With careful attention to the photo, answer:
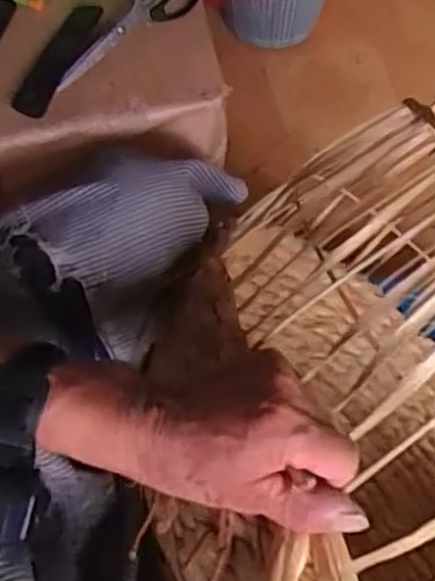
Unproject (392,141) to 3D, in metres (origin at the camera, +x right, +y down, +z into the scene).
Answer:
(0.190, -0.161, 0.699)

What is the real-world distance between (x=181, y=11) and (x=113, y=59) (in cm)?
9.5

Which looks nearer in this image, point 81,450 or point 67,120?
point 81,450

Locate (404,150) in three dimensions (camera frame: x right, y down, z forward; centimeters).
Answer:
(20.5, -15.3, 70.7)

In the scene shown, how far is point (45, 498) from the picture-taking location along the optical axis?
407 millimetres

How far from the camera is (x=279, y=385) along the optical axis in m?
0.383

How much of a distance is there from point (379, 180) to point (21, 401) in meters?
0.487

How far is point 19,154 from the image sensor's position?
638 millimetres

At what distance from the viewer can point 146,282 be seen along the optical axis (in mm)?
540

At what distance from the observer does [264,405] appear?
0.375m

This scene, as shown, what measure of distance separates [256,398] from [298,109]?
0.908 m

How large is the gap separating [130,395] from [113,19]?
434mm

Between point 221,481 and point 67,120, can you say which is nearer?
point 221,481

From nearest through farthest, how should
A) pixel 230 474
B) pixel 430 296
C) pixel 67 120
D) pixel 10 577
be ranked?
1. pixel 230 474
2. pixel 10 577
3. pixel 67 120
4. pixel 430 296

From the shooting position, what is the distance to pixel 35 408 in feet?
1.280

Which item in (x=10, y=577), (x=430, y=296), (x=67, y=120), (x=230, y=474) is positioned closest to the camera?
(x=230, y=474)

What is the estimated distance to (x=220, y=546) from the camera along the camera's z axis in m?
0.434

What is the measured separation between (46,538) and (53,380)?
0.192m

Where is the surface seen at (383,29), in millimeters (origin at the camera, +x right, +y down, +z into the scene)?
(309, -482, 1158)

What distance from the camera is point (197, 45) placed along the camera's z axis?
66.2cm

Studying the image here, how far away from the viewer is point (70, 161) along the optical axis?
656 millimetres

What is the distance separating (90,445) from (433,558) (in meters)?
0.394
